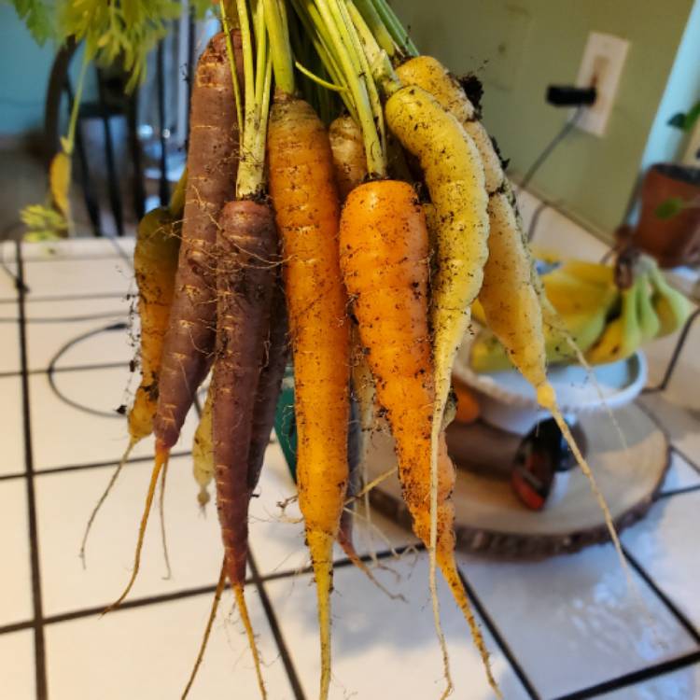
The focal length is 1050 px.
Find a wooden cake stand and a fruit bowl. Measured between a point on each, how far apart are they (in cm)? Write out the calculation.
Wooden cake stand: at (564, 515), depth ≈ 115.2 cm
Fruit bowl: at (567, 383), depth ≈ 122.6 cm
Difference in the image plane ≈ 14.5 cm
Depth difference = 122.6 − 115.2 = 7.4 cm
Total distance = √(difference in the image plane² + depth difference²) = √(14.5² + 7.4²) = 16.3 cm
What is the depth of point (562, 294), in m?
1.271
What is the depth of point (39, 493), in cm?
113.8
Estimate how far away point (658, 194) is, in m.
1.458
